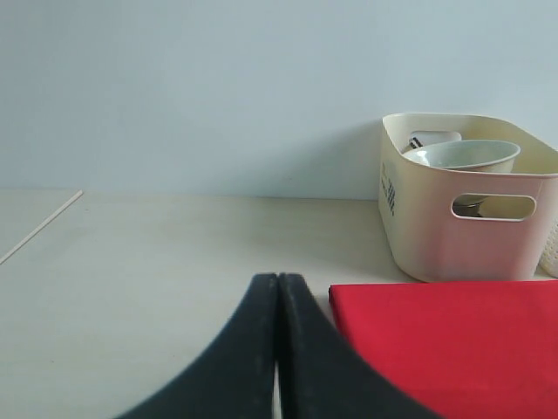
Pixel 284,307 is at a depth of 9.5 cm.
Pixel 324,352 is at a depth of 7.8 cm.
Pixel 388,363 is at a depth of 36.1 cm.
